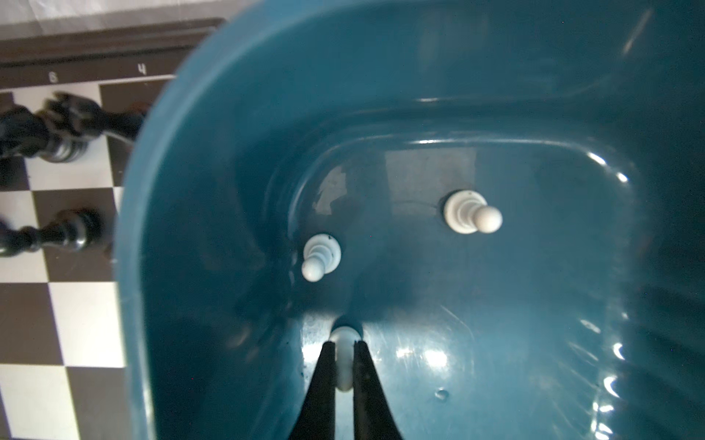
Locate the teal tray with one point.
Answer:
(419, 114)

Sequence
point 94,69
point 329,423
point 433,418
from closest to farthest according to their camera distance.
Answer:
point 329,423 → point 94,69 → point 433,418

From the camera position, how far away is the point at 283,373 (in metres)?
0.11

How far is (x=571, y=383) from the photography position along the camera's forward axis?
0.11 m

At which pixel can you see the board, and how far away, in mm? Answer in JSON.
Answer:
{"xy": [80, 323], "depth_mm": 104}

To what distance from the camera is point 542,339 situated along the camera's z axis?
0.343 ft

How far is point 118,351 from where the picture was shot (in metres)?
0.10

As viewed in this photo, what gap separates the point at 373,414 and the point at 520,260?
81mm

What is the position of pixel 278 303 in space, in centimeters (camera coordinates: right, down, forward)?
(-2.7, 3.5, 10.2)

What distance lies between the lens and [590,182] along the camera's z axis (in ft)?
0.31

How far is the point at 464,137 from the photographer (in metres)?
0.09

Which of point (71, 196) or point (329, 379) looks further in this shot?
point (71, 196)

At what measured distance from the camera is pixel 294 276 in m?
0.11

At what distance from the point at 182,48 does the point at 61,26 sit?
0.08 meters

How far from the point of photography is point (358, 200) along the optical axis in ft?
0.34

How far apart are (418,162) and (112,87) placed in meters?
0.12

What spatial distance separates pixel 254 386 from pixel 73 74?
12.5cm

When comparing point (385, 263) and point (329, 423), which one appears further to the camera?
point (385, 263)

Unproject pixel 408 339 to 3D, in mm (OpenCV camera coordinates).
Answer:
(28, 52, 110)
